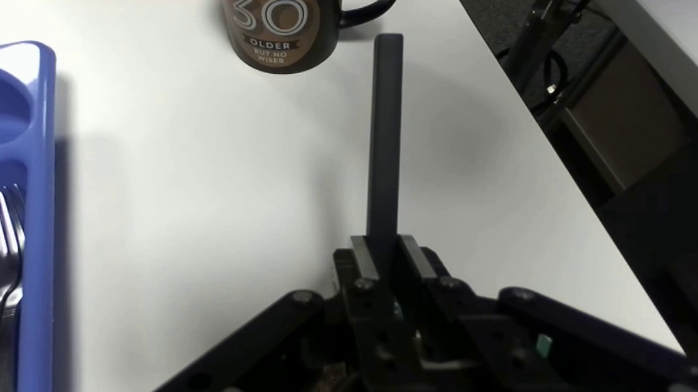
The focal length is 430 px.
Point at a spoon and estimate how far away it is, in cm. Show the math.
Pixel: (385, 130)
Opposite edges: (381, 236), (389, 34)
Span in pixels = √((389 - 381)² + (236 - 34)²) = 202 px
Physical span ≈ 7.8 cm
Distance = focal length × physical span / span in pixels = 430 × 7.8 / 202 = 16.6 cm
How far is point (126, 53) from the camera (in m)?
0.344
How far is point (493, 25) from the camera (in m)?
1.391
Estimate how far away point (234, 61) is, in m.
0.337
